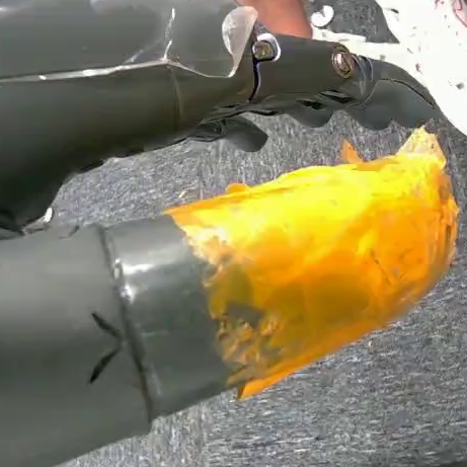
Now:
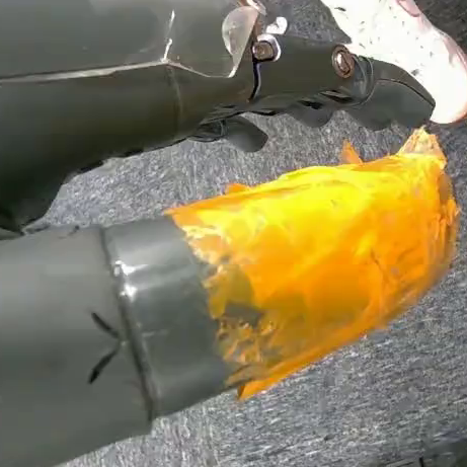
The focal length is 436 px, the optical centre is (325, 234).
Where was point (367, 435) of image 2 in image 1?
[358, 441]
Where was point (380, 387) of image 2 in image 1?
[378, 396]
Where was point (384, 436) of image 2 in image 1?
[375, 445]
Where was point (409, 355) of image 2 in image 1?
[412, 369]
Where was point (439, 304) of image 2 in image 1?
[449, 323]
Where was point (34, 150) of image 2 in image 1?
on the gripper
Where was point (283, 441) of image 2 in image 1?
[273, 434]
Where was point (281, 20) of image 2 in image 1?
[327, 9]
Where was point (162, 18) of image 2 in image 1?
moved
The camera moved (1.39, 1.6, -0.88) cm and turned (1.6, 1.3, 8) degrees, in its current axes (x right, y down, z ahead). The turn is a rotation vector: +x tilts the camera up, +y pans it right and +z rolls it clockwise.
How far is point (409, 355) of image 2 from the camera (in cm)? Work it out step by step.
Match in image 1: (412, 369)
Lens distortion: small
Corrected for the turn = (412, 369) rotated by (-1.6, -1.3, -8) degrees = (421, 369)
Parallax in y = 369 - 355 = 14 px
Pixels from centre = 369 - 234 = 135 px
Depth = (focal length * move down - pixels from centre * move ahead) / parallax = (436 * 1.6 - 135 * (-0.88)) / 14 = (697.6 - (-118.8)) / 14 = 816.4 / 14 = 58.3 cm
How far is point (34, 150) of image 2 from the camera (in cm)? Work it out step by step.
Match in image 1: it moves with the camera, so can't triangulate
Depth ~ 9.7 cm
